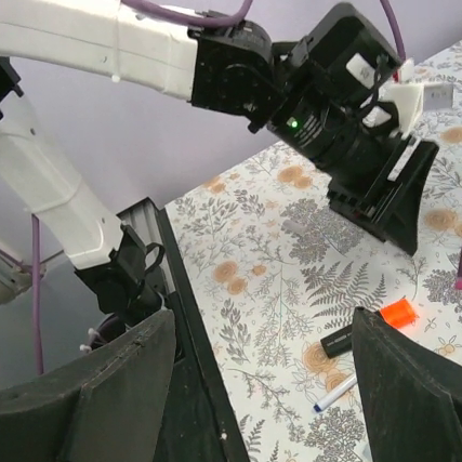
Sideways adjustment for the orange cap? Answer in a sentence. I need to move sideways to line up with the orange cap, and the move is 141 millimetres to the right.
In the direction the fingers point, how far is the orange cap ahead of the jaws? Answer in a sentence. The forward offset of the orange cap from the gripper's fingertips along the tool axis is 171 millimetres.
